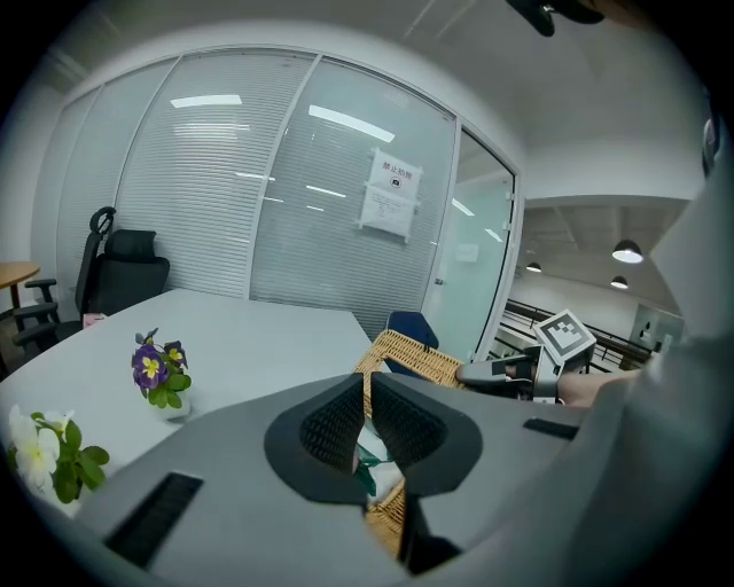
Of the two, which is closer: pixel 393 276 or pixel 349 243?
pixel 349 243

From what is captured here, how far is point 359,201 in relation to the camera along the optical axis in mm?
907

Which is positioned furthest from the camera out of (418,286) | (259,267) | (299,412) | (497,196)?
(497,196)

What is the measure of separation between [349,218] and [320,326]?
0.59 meters

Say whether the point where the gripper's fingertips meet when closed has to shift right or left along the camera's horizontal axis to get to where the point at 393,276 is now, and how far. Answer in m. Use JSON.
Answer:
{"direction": "right", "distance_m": 0.178}

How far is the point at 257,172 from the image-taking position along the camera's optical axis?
702 millimetres

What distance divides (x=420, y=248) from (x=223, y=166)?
1253 mm

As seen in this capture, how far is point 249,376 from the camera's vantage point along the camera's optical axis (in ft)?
1.11

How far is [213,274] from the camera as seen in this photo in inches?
29.03

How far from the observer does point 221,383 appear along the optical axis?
0.945 ft

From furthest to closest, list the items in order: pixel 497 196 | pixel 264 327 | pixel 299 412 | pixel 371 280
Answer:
pixel 497 196
pixel 371 280
pixel 264 327
pixel 299 412

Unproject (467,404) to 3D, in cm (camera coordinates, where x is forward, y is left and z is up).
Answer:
(6.2, -4.6, -5.1)

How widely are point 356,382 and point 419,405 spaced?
4.0 centimetres

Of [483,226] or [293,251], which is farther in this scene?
[483,226]

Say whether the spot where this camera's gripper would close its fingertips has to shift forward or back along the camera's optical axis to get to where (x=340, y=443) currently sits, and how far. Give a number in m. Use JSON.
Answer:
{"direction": "back", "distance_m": 0.036}

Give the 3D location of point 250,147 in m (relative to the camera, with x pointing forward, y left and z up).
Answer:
(0.653, 0.597, 0.750)

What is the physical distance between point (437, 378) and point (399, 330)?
685mm

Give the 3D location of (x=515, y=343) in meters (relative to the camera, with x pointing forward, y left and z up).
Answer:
(1.502, -1.659, -0.589)

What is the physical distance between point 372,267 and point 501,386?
89.5 cm

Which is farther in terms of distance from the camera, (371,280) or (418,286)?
(418,286)

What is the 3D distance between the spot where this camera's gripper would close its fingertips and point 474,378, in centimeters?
18.4

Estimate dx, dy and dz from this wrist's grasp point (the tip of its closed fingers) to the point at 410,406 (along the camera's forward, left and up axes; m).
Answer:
(-0.040, -0.013, -0.001)

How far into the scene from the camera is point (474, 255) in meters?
1.70

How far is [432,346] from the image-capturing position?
3.319ft

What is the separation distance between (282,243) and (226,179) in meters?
0.47

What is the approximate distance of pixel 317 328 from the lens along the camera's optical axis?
27.13 inches

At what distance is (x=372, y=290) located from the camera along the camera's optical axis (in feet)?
3.45
